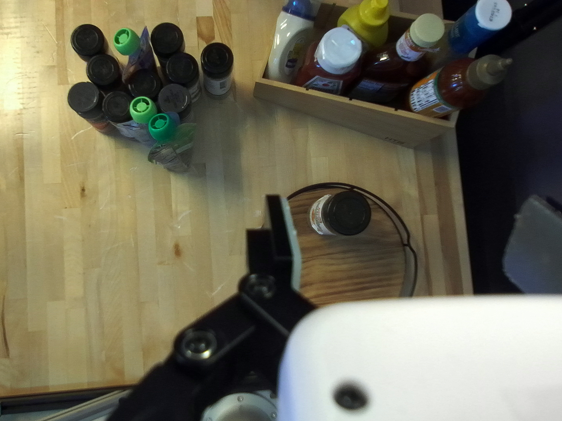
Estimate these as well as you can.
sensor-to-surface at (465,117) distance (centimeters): 93.3
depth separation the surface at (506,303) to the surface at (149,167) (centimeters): 54.1
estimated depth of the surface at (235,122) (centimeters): 65.0
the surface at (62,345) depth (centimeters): 59.1
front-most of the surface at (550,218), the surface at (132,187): surface at (550,218)
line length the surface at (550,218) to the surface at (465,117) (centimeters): 87.4
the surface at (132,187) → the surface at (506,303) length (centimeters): 60.4
